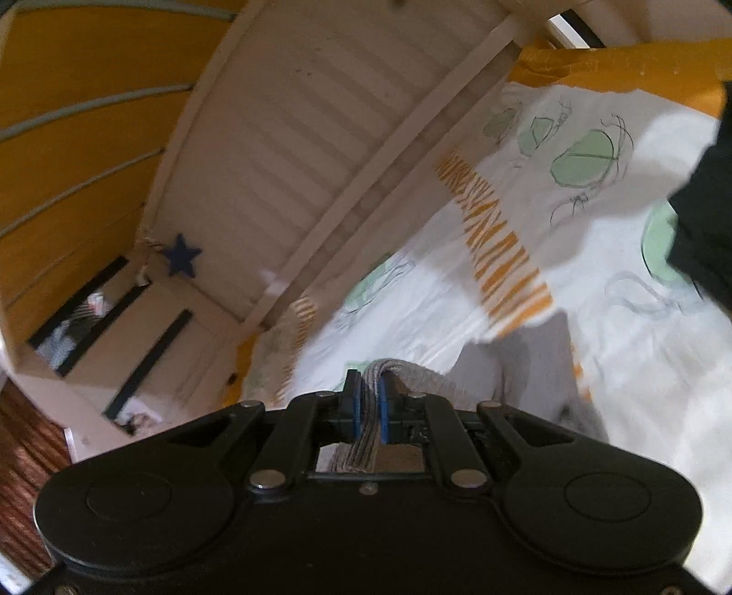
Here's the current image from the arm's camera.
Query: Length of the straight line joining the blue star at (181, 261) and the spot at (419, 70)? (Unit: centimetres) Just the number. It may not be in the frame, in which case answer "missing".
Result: 137.3
